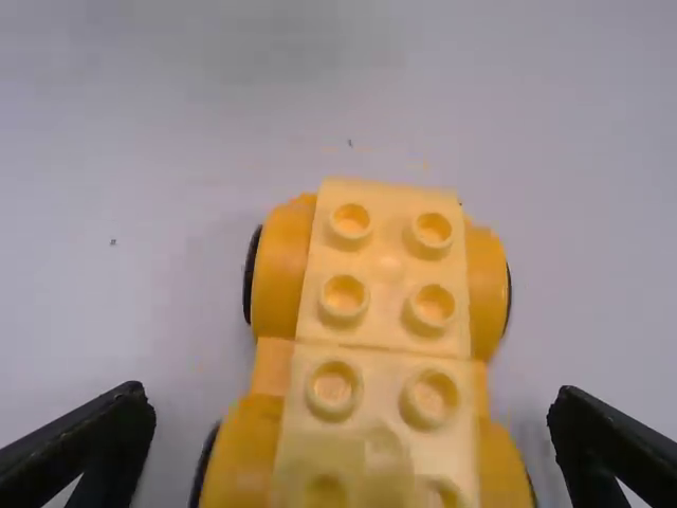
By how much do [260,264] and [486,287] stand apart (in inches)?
1.91

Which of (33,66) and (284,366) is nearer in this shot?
(284,366)

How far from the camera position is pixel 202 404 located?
10.1cm

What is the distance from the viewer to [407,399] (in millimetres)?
66

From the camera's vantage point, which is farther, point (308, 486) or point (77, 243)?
point (77, 243)

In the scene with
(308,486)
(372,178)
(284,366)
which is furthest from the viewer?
(372,178)

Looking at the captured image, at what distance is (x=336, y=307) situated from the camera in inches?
2.94

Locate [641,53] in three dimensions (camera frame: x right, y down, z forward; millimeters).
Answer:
(139, -96, 193)

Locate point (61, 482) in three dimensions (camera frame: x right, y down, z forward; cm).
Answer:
(-4.7, 3.7, 6.7)

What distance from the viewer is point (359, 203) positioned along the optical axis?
8.6 cm

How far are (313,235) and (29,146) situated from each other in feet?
0.38

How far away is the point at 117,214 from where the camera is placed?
126 millimetres

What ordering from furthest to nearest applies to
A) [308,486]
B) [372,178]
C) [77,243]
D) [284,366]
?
[372,178], [77,243], [284,366], [308,486]

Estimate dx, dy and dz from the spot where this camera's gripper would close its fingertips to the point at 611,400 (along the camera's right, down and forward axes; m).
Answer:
(0.071, 0.004, 0.015)

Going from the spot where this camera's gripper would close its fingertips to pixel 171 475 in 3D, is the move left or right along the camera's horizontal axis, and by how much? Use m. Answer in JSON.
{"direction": "left", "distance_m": 0.040}

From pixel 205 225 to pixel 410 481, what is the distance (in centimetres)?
9.4

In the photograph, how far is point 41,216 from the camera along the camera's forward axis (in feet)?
0.41

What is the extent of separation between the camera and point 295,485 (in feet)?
0.20

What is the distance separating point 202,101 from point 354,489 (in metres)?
0.14

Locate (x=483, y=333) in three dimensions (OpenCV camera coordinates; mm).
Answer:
(30, 17, 90)

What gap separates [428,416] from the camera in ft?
0.21

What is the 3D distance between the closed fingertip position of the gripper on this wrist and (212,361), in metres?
0.04

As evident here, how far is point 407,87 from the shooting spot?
0.17 metres

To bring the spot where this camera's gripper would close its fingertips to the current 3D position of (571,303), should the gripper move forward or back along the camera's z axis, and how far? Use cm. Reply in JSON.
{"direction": "forward", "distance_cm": 2.9}

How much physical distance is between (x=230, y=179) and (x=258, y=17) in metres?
0.09

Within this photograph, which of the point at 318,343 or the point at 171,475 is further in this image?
the point at 171,475

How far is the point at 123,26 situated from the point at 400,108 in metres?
0.12
